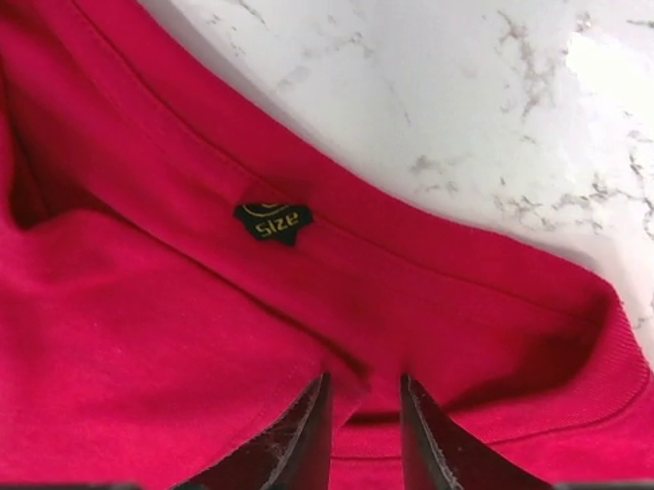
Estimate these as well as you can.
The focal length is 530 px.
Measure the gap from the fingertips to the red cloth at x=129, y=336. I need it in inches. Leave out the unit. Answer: 2.8
